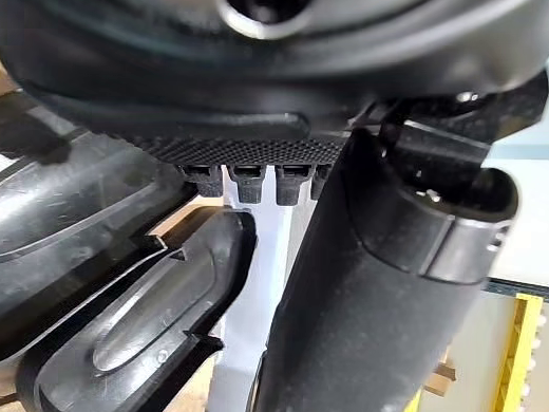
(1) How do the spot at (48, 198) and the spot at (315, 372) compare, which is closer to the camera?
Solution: The spot at (315, 372)
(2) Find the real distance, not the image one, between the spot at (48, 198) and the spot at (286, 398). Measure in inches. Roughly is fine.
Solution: 9 inches
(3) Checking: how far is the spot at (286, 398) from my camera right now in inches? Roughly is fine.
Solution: 3 inches
